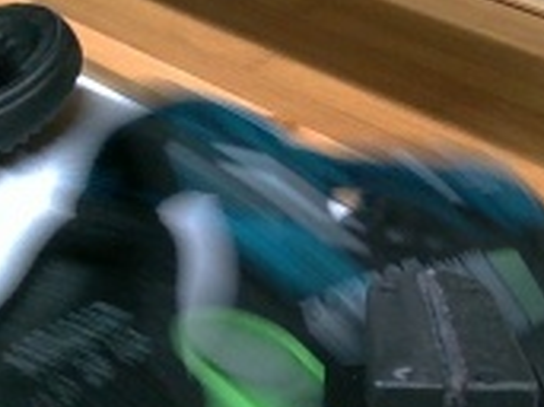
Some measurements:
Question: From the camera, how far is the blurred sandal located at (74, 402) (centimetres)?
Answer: ~16.0 cm

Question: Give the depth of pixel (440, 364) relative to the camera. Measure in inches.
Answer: ~3.1 in

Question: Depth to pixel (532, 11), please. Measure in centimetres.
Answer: ~38.1 cm

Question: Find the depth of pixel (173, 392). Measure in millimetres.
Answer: ~150 mm

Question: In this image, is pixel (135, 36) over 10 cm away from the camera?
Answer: yes

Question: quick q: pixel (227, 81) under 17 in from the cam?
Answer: yes

